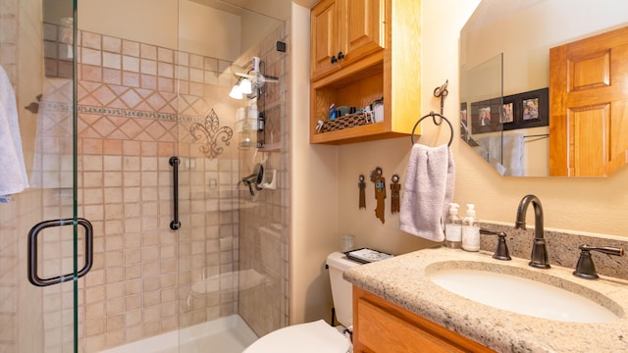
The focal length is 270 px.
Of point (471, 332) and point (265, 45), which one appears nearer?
point (471, 332)

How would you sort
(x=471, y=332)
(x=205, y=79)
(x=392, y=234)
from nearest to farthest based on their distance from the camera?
(x=471, y=332), (x=392, y=234), (x=205, y=79)

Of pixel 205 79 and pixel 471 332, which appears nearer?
pixel 471 332

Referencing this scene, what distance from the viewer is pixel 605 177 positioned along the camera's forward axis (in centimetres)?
82

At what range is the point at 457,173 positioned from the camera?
3.89ft

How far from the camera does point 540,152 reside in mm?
945

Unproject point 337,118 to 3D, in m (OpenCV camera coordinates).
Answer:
(0.13, -0.33, 1.55)

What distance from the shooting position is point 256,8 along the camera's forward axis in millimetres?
2094

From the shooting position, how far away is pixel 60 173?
116 centimetres

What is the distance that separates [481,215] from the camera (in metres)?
1.11

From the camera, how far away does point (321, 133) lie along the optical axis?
63.7 inches

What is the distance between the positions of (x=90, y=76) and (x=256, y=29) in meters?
1.16

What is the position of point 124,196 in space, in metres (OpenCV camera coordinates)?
(-1.33, 0.14, 1.93)

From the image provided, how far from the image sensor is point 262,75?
1839mm

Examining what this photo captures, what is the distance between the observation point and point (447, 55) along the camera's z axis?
1198 millimetres

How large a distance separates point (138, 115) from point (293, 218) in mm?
1372

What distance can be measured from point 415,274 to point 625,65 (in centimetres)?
84

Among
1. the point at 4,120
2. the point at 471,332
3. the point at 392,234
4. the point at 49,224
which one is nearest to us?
the point at 471,332

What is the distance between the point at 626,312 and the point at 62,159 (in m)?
1.80

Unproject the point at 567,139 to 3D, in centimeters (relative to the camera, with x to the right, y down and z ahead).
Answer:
(81, -12, 88)

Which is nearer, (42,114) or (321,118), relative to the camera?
(42,114)

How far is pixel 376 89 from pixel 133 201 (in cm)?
181

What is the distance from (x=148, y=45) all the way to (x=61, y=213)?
1436mm
